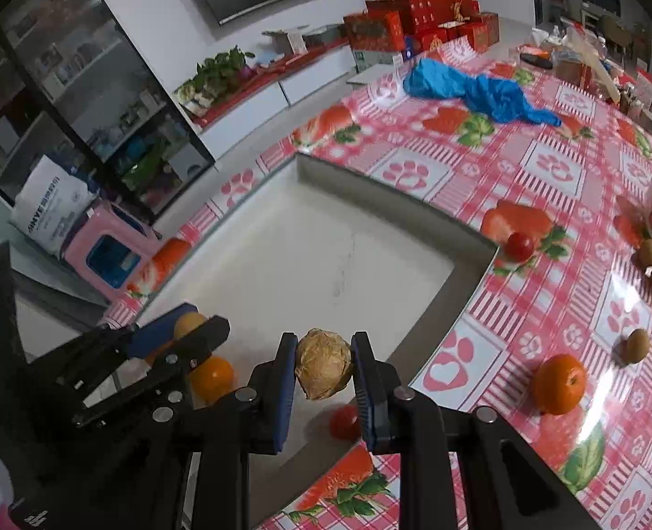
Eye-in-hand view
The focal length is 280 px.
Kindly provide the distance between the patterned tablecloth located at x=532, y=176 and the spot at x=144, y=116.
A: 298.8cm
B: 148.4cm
B
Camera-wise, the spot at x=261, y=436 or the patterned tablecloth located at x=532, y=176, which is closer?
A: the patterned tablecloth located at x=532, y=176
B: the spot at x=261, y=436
B
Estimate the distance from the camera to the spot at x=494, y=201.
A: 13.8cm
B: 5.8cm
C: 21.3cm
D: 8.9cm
C
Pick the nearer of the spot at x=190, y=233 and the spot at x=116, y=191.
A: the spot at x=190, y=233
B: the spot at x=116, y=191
A
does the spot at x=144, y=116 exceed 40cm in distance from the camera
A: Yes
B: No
A
